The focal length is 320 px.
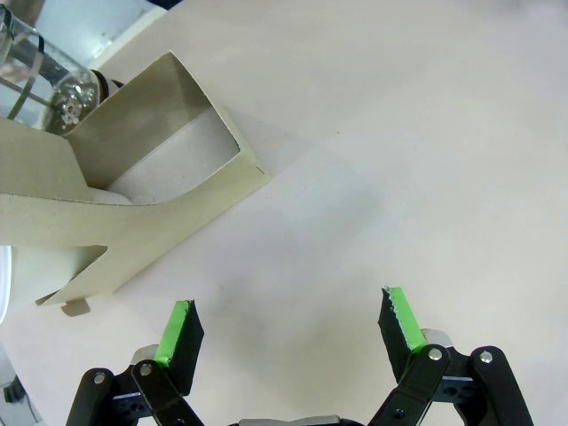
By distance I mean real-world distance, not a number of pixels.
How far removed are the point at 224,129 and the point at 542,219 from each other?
0.933 feet

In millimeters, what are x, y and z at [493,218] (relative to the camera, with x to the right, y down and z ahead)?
(167, 1, 220)

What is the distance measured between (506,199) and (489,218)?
2.4 cm

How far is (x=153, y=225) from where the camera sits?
0.645 ft

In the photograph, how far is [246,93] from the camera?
260 mm

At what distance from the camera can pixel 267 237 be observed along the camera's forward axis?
247 millimetres

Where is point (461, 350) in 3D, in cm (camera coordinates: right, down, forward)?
(14.2, 10.6, 21.5)

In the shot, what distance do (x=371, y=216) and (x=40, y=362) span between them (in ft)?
1.32

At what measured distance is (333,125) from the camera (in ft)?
0.81

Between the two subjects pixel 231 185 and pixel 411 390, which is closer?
pixel 411 390

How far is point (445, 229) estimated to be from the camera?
0.741 ft

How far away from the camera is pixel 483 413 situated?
69 mm

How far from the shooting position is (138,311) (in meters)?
0.26

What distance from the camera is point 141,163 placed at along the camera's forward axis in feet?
0.89

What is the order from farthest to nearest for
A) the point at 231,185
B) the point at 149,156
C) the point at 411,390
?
the point at 149,156
the point at 231,185
the point at 411,390

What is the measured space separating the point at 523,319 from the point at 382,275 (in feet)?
0.45

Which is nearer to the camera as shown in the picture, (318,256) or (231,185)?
(231,185)

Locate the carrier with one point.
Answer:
(134, 200)
